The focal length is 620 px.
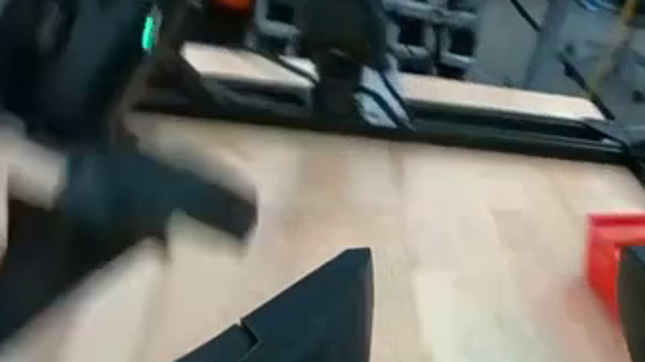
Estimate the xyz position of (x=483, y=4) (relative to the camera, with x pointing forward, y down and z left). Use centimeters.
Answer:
(228.7, -68.1, -61.9)

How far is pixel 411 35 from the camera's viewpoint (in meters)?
2.26

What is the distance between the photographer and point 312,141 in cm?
66.0

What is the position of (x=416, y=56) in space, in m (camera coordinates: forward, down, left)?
(2.285, -0.471, -0.358)

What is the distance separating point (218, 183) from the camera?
202 mm

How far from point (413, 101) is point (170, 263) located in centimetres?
36.1

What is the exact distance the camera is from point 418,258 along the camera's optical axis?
52.4cm

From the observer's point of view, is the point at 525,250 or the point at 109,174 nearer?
the point at 109,174

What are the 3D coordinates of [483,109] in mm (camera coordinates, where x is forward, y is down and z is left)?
(744, -89, -201)

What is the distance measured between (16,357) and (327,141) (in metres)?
0.35

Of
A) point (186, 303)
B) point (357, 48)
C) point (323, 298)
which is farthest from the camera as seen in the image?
point (357, 48)

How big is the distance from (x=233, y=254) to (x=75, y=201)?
0.30m

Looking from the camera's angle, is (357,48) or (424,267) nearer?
(424,267)

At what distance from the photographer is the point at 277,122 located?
0.67 metres

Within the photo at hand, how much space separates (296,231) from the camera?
0.54 metres

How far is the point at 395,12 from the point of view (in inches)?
86.64

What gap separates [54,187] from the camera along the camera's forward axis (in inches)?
8.25

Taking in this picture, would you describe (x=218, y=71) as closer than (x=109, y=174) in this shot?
No

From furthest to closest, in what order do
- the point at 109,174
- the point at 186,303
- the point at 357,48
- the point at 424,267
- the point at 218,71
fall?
the point at 218,71 → the point at 357,48 → the point at 424,267 → the point at 186,303 → the point at 109,174

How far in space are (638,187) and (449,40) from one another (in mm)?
1735

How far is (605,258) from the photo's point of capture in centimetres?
48.3

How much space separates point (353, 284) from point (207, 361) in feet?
0.09

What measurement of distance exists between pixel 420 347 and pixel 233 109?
333mm
